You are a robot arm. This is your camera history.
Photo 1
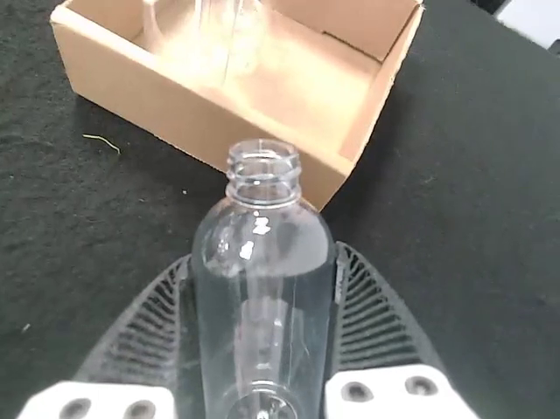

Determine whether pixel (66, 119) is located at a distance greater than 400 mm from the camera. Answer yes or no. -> No.
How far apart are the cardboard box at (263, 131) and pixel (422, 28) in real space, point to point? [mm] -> 225 mm.
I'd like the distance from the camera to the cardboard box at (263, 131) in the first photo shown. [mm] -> 178 mm.
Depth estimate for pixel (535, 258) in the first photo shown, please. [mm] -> 246 mm.
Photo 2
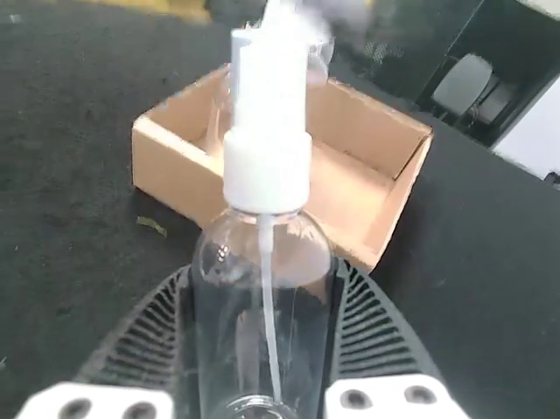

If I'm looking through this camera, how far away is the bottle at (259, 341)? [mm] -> 103 mm.
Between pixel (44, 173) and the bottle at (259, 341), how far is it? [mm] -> 203 mm.
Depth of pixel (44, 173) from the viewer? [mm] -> 243 mm.
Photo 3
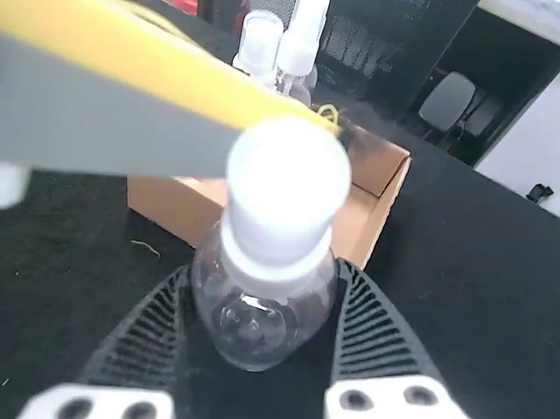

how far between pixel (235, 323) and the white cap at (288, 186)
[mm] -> 52 mm.
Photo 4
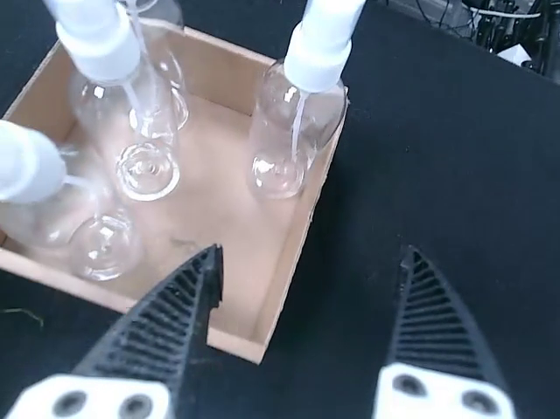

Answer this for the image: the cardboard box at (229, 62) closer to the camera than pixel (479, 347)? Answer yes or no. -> No.
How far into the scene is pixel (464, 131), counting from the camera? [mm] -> 287 mm.
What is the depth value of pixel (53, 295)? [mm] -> 216 mm.
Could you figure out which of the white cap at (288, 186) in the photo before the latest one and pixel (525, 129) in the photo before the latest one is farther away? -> Pixel (525, 129) in the photo before the latest one.
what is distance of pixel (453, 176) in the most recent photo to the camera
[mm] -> 273 mm.
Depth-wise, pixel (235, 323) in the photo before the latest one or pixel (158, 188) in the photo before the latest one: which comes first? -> Pixel (235, 323) in the photo before the latest one.
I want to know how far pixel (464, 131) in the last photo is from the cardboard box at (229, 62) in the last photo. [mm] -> 175 mm.
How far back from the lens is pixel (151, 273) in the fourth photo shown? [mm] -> 225 mm.
